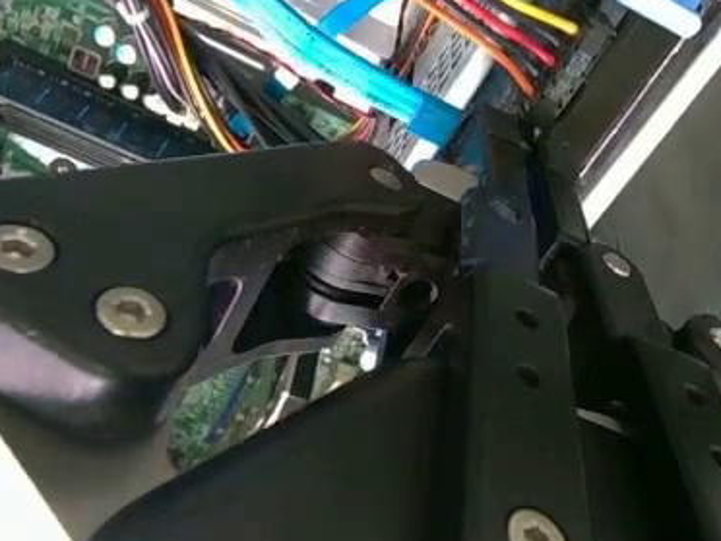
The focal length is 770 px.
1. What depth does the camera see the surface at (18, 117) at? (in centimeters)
Around 30.6 cm.
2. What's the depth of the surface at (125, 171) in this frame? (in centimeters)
Around 8.9 cm.
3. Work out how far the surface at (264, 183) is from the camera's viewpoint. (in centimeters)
Around 9.7 cm.
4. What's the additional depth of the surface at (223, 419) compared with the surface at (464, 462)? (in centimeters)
Around 34.8 cm.
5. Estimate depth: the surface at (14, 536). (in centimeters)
Around 7.0 cm.
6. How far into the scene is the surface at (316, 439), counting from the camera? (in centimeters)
Around 7.3 cm.
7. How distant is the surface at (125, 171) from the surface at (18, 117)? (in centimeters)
Around 24.6 cm.
